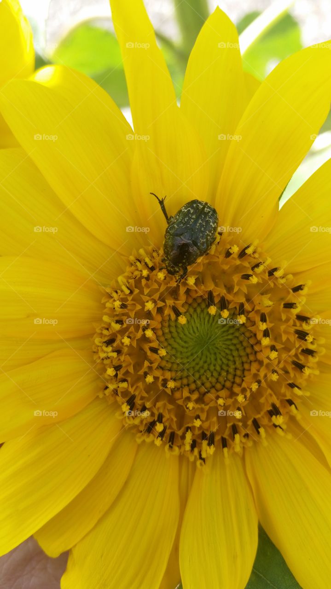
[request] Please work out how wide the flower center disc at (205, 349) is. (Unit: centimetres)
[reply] I'd estimate 3.7 cm.
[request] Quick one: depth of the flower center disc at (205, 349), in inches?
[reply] That's 5.0 in.
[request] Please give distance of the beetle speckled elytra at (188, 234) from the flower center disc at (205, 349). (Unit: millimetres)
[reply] About 22 mm.
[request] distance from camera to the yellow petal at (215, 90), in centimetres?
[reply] Estimated at 12.5 cm.
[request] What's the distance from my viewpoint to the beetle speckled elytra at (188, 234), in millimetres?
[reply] I'd say 117 mm.
